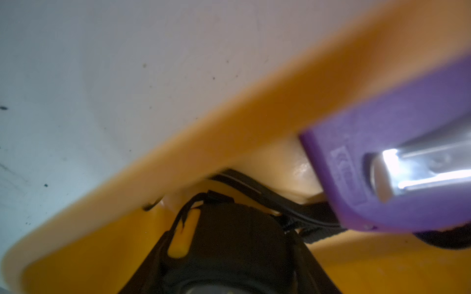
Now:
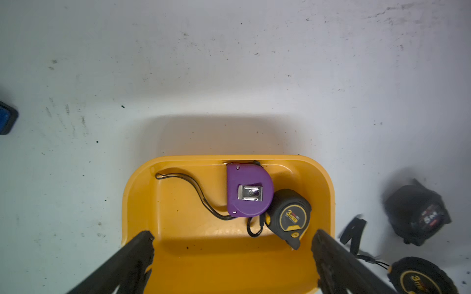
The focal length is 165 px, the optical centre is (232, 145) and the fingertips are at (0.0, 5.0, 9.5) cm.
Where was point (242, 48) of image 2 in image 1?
out of view
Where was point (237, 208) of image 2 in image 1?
[379, 220]
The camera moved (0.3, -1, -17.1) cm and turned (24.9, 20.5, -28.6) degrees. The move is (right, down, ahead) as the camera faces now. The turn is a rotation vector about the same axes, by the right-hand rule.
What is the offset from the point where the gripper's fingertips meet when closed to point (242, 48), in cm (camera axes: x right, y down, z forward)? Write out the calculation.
In image 1: out of view, so can't triangulate
Estimated depth ≈ 25.2 cm
Right of the camera ≈ 1.5 cm
Down from the camera ≈ -13.9 cm
From the fingertips = (right, down, depth) − fingertips = (1.5, -13.9, 25.2) − (0.0, 5.0, 9.5) = (1.5, -18.9, 15.7) cm
Between the fingers? no
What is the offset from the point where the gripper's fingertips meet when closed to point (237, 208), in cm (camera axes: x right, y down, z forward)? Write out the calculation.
In image 1: (379, 220)
Lens distortion: small
With the camera's turn undone = (379, 220) rotated by (-24.9, -20.5, 28.6) degrees = (258, 372)
Parallax in y = 372 − 208 = 164 px
Pixels from centre = 372 − 145 = 227 px
Depth = (focal length × move down − pixels from centre × move ahead) ÷ parallax = (165 × (-1) − 227 × (-17.1)) ÷ 164 = (-165 − (-3881.7)) ÷ 164 = 3716.7 ÷ 164 = 22.7 cm
Right of the camera ≈ 0.7 cm
Down from the camera ≈ 8.2 cm
From the fingertips = (right, down, depth) − fingertips = (0.7, 8.2, 22.7) − (0.0, 5.0, 9.5) = (0.7, 3.2, 13.2) cm
Between the fingers? no
